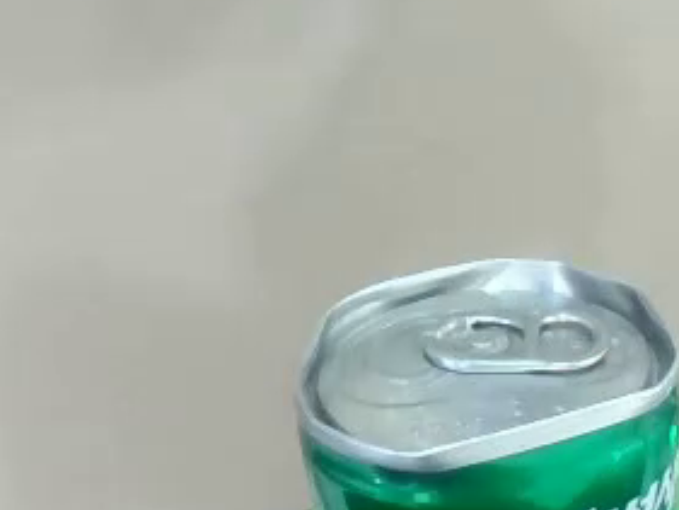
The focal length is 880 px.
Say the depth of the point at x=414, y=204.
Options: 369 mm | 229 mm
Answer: 369 mm
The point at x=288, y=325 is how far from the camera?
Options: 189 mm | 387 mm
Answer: 387 mm
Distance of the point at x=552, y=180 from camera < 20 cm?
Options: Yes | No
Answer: No
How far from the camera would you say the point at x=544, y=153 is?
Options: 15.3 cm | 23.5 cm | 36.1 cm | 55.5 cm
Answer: 36.1 cm
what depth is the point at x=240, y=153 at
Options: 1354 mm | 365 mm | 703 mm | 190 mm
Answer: 365 mm
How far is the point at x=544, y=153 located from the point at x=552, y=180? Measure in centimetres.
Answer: 1.2 cm
